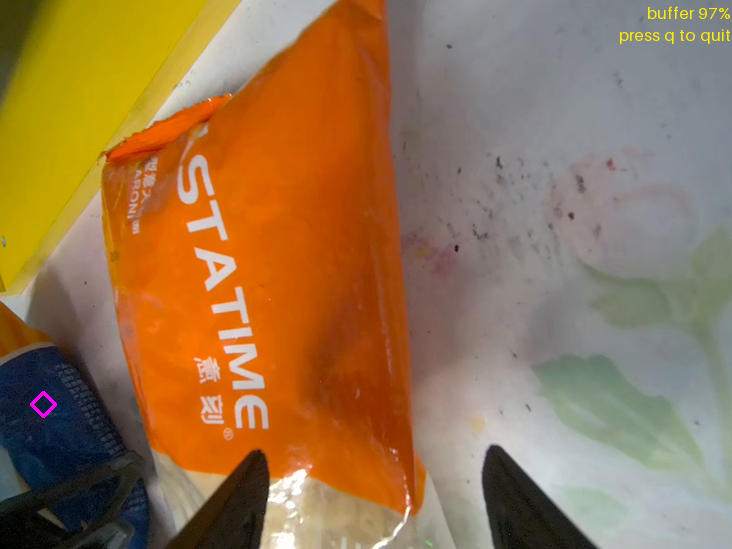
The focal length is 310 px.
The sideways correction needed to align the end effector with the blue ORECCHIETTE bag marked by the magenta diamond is 9.8 inches left.
